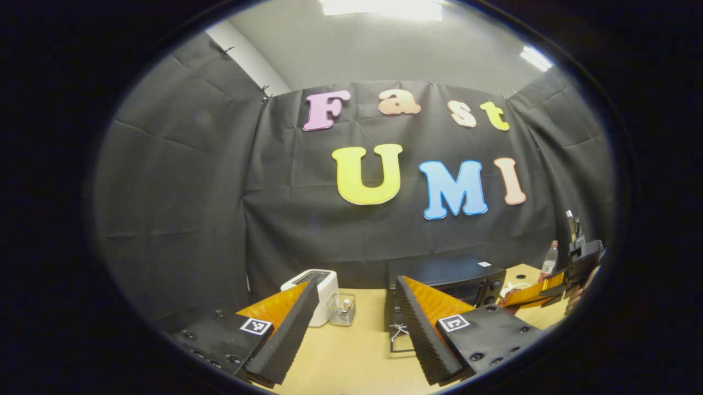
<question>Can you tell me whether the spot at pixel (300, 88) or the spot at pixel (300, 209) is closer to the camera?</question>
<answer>The spot at pixel (300, 209).</answer>
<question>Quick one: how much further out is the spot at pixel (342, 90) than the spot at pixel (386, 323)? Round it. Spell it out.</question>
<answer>Sixty-five centimetres.</answer>
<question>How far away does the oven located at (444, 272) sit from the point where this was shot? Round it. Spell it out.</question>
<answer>Forty-four centimetres.</answer>
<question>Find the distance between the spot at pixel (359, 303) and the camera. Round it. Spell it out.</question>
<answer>Sixty-two centimetres.</answer>
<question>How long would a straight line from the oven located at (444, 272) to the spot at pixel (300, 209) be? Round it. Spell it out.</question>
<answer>Seventy-one centimetres.</answer>
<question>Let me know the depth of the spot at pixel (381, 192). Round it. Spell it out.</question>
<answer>Eighty-three centimetres.</answer>
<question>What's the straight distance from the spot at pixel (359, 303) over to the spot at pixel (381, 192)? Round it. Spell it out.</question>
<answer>Fifty-nine centimetres.</answer>
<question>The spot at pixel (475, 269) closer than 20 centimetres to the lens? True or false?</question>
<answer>False.</answer>
